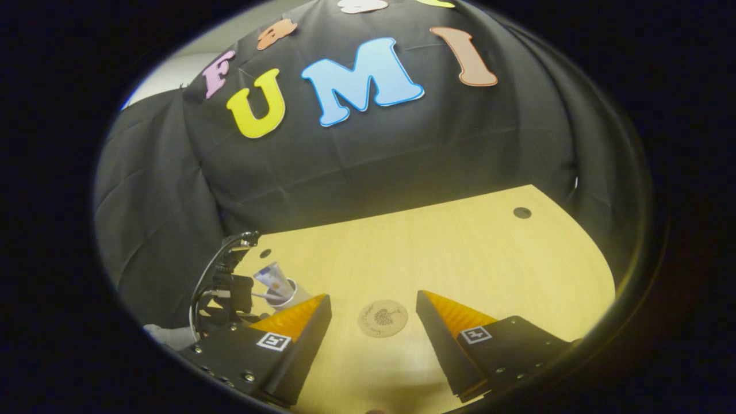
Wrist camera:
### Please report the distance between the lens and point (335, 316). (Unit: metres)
0.293 metres.

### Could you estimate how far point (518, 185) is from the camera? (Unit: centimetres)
48.5 centimetres.

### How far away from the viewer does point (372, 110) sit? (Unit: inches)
19.2 inches.

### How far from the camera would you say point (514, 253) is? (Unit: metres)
0.283 metres.

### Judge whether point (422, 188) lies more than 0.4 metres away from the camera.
Yes.

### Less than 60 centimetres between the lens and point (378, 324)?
Yes.

